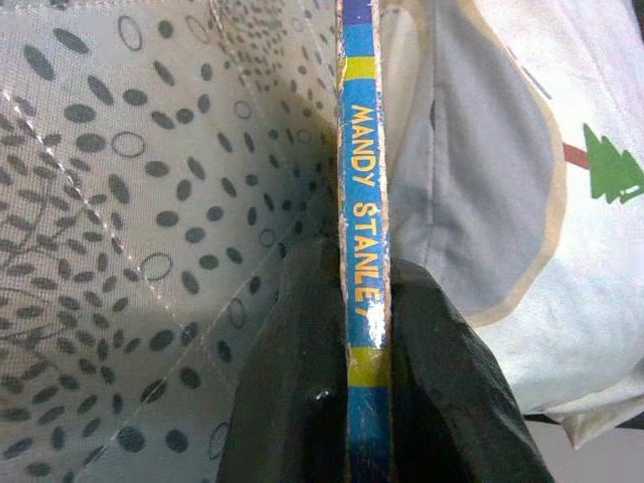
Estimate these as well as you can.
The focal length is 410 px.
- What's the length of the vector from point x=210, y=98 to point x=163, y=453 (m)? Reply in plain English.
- The distance of point x=210, y=98 from point x=163, y=453 is about 0.114 m.
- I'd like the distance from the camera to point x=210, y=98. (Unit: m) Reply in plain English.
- Seen from the camera, point x=210, y=98 lies at a depth of 0.146 m.
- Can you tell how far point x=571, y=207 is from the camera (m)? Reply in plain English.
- The photo places point x=571, y=207 at a depth of 0.213 m.
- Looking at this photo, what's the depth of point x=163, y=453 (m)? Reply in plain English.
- From the viewpoint of this photo, point x=163, y=453 is 0.108 m away.
